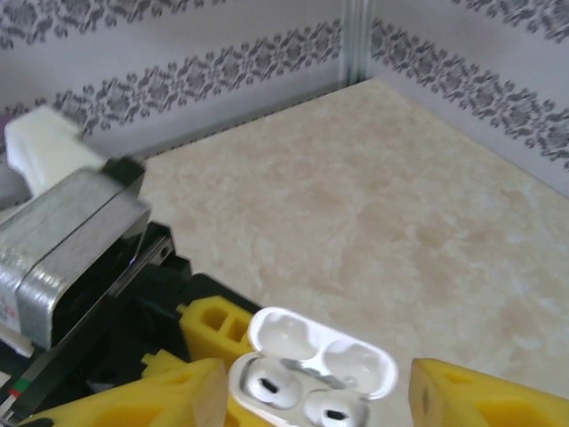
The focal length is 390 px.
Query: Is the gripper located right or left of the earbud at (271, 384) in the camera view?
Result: Right
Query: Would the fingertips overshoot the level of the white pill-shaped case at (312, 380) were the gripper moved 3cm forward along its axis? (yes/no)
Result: No
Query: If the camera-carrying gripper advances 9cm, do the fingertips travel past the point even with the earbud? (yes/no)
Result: Yes
